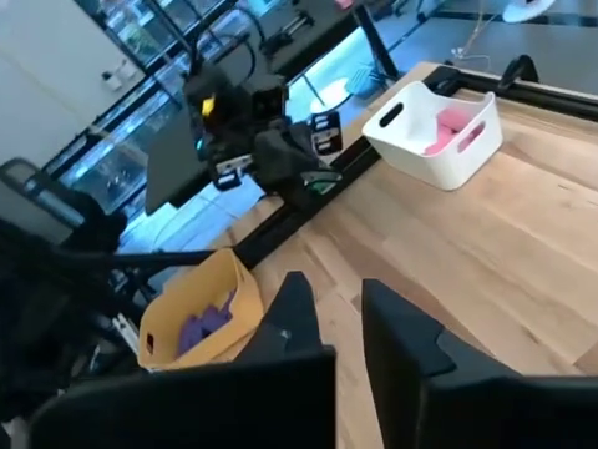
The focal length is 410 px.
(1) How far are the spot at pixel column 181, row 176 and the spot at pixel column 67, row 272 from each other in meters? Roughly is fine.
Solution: 0.53
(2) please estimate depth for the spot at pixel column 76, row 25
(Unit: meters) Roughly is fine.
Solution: 2.71
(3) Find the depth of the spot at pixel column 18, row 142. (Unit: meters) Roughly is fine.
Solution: 2.90
